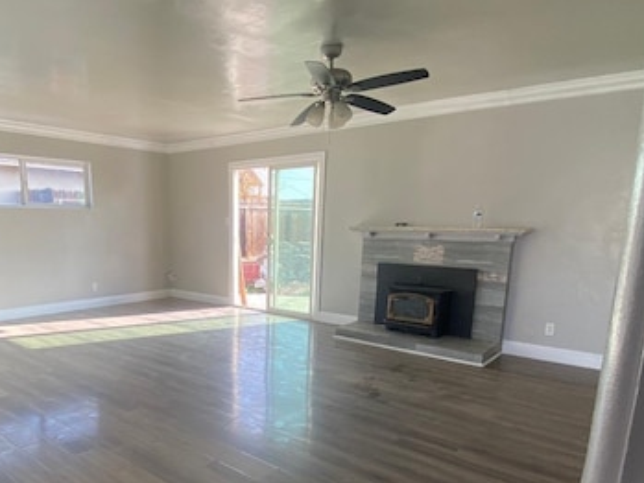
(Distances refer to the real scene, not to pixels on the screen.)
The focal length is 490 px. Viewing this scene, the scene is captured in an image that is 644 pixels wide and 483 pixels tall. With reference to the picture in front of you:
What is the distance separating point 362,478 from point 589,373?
10.1 ft

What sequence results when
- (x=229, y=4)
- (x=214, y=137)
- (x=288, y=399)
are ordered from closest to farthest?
(x=229, y=4) → (x=288, y=399) → (x=214, y=137)

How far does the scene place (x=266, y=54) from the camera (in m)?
3.85

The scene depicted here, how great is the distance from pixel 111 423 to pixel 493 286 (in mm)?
3918

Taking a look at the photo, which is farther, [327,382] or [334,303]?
[334,303]

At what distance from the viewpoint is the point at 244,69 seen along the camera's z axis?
4.18 metres

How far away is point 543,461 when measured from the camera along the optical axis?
2.91m

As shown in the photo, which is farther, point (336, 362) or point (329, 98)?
point (336, 362)

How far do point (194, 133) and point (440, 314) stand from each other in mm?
4211

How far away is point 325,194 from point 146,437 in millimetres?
4235

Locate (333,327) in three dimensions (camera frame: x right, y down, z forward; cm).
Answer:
(9, 111, 615)

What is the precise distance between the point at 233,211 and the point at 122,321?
7.79ft

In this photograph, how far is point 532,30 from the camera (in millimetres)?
3698

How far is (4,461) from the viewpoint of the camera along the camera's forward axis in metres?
2.30

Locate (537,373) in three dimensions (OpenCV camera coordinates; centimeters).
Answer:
(188, 123, 466)

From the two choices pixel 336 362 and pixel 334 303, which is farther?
pixel 334 303

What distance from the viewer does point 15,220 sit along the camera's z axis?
586 cm

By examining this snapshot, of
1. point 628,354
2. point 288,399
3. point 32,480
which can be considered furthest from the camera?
point 288,399

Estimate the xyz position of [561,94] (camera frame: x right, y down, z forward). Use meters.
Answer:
(2.04, -1.23, 5.08)

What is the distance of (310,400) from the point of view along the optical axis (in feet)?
11.7

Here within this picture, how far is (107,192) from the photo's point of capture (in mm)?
7035

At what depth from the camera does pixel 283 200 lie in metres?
6.91

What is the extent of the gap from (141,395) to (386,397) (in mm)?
1906
